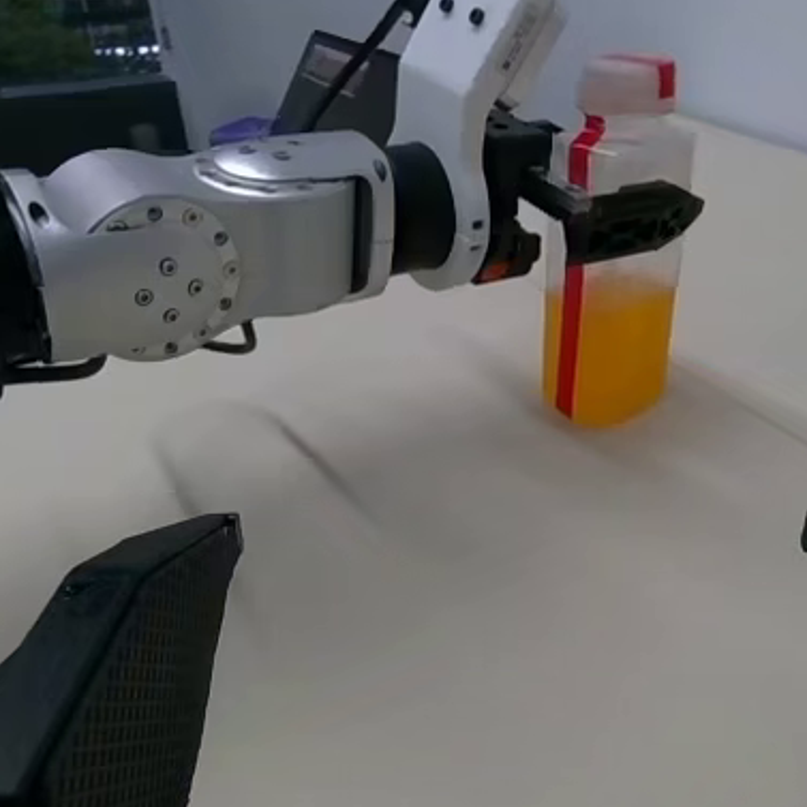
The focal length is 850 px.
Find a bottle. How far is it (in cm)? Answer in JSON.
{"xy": [608, 309], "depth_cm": 37.5}
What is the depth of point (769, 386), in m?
0.436
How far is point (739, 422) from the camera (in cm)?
40.9
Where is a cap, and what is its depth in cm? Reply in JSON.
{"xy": [617, 84], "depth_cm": 32.0}
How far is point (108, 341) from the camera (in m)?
0.270
